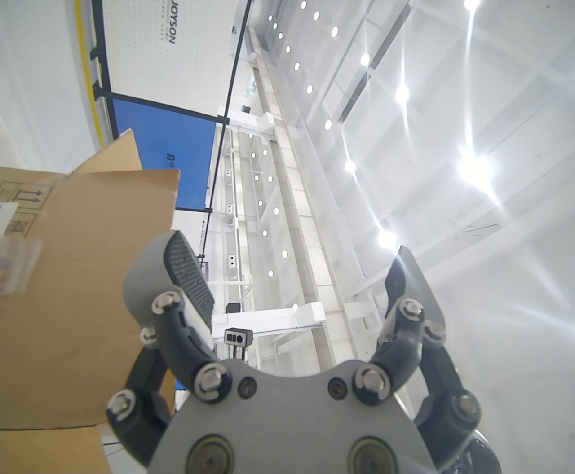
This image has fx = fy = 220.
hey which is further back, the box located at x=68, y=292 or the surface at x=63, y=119 The surface at x=63, y=119.
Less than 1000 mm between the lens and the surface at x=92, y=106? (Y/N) N.
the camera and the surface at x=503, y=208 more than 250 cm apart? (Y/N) Y.
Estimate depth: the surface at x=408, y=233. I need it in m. Around 4.928 m.
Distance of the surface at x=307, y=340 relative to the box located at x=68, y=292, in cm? Around 745.5 cm.
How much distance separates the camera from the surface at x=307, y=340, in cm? Around 680.8 cm.
